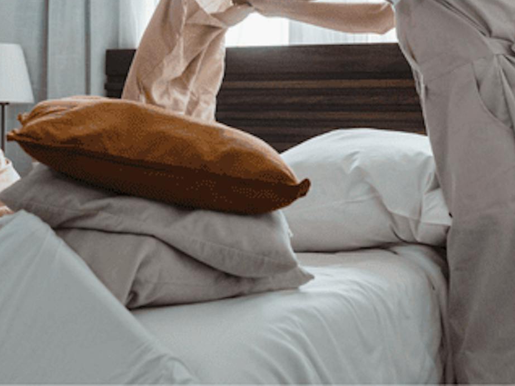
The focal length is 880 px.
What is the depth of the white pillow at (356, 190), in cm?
187.4
